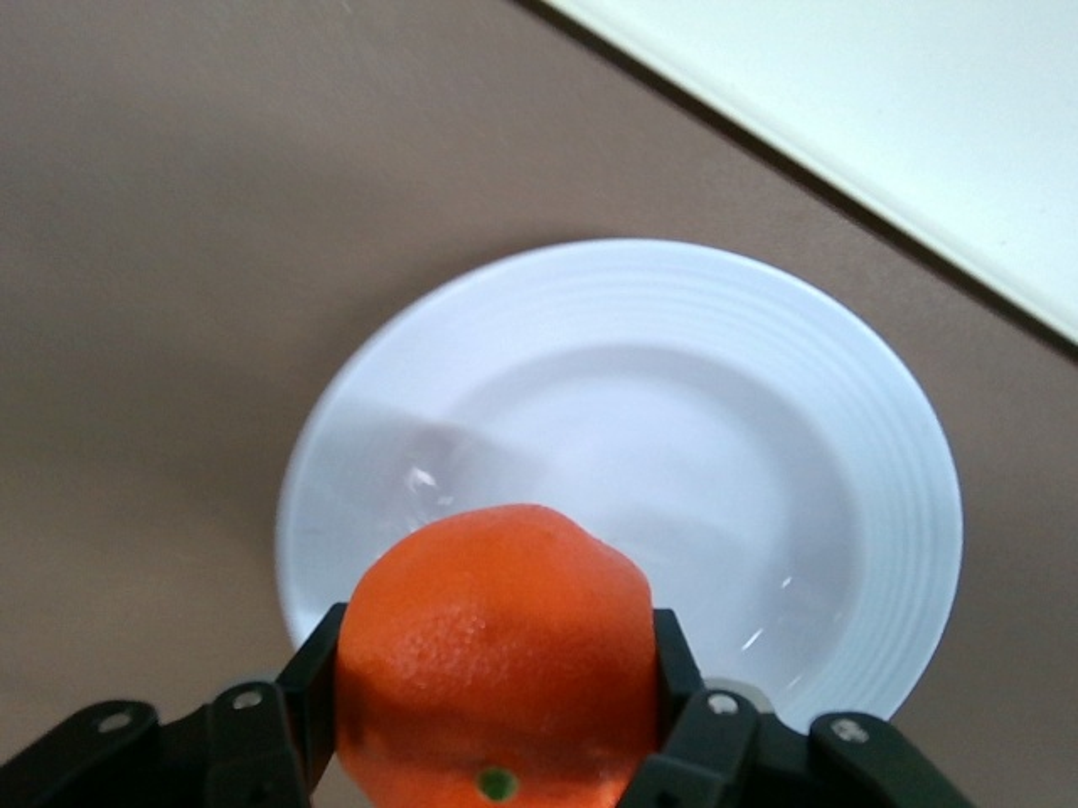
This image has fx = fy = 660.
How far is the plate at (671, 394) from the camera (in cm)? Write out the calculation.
Actual span ≈ 20.7 cm
Edges: (313, 413), (960, 523)
Span in pixels = √((960 - 313)² + (523 - 413)²) = 656 px
Distance = focal length × actual span / span in pixels = 660 × 20.7 / 656 = 20.8 cm
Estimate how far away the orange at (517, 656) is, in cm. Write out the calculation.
Actual span ≈ 6.3 cm
Edges: (337, 656), (656, 656)
Span in pixels = 656 - 337 = 319 px
Distance = focal length × actual span / span in pixels = 660 × 6.3 / 319 = 13.0 cm
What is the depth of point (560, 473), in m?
0.223
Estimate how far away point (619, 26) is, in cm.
18.7
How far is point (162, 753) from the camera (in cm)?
10.6
